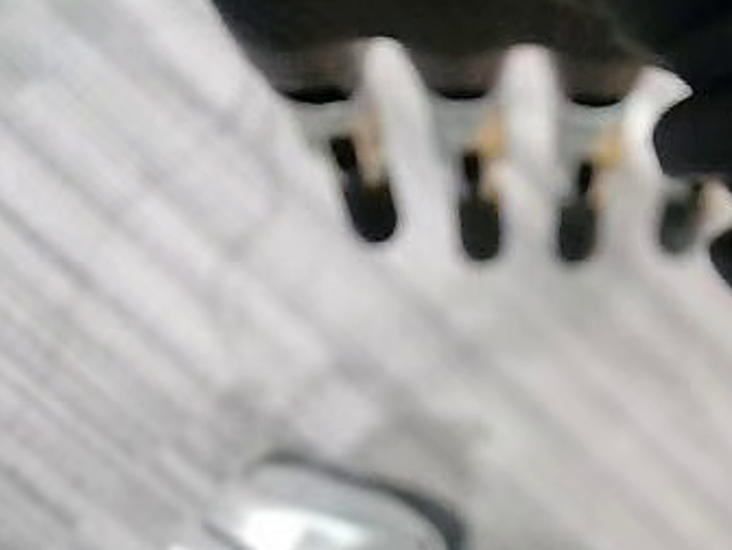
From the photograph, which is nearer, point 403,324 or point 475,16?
point 475,16

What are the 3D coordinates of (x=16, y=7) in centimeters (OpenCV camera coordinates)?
(-26.0, -19.9, 61.5)

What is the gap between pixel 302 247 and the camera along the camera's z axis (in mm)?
582

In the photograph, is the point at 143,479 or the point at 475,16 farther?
the point at 143,479

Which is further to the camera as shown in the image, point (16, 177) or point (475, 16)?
point (16, 177)

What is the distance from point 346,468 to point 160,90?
0.339 metres

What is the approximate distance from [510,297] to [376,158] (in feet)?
1.498

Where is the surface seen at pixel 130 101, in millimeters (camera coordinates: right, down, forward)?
(-179, -132, 604)

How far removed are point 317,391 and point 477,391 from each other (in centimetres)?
13.4

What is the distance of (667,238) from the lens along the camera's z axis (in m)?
0.176

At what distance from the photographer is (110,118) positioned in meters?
0.598

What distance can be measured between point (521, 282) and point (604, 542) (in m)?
0.245

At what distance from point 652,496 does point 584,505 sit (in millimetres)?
68

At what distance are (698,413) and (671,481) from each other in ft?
0.234

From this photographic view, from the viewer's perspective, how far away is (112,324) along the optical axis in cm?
55.0

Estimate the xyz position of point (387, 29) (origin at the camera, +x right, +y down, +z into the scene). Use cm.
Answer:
(0.4, -3.0, 9.0)

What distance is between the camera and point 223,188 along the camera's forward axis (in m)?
0.591

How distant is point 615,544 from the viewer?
0.528 metres

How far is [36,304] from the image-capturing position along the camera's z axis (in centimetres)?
54.9

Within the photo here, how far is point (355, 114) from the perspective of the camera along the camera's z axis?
0.128 meters

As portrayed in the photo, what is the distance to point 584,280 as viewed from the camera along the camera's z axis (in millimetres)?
598
